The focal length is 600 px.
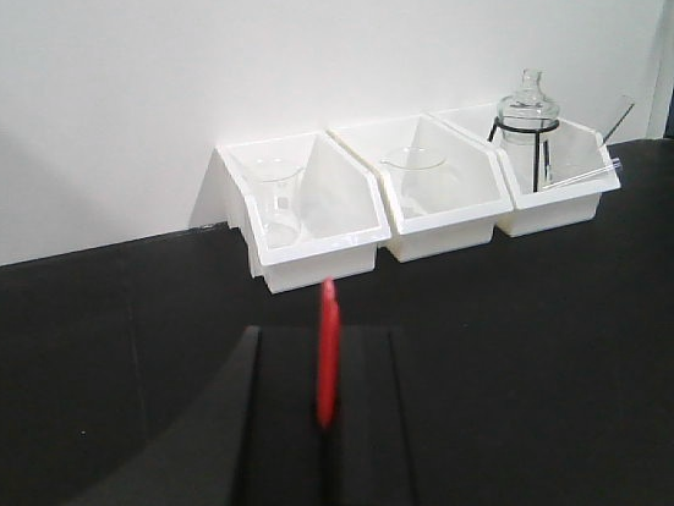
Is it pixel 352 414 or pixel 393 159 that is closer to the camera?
pixel 352 414

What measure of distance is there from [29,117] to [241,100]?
0.252 m

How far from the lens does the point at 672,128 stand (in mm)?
1059

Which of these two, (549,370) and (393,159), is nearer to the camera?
(549,370)

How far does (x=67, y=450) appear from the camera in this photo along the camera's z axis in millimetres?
501

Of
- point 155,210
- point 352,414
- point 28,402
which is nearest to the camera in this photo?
point 352,414

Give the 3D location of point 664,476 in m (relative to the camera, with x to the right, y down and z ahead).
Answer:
(0.241, 0.164, 0.462)

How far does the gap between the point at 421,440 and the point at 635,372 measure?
21.34 inches

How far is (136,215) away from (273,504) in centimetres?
77.1

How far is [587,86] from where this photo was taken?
980 millimetres

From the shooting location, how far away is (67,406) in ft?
1.784

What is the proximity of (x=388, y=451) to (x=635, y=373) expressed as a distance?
1.789ft

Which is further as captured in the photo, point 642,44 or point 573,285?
point 642,44

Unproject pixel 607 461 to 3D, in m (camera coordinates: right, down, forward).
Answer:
(0.204, 0.157, 0.475)

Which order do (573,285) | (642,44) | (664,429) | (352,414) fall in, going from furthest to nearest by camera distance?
(642,44) > (573,285) > (664,429) > (352,414)

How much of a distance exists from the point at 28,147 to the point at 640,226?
30.33 inches

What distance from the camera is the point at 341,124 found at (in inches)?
33.49

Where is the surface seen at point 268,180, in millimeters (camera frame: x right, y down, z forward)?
(-90, -95, 783)

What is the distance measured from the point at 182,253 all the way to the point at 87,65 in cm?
25.3

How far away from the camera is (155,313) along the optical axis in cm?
66.2

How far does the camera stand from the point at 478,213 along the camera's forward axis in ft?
2.342

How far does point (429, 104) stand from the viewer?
0.889 m

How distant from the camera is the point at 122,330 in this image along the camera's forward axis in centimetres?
63.7
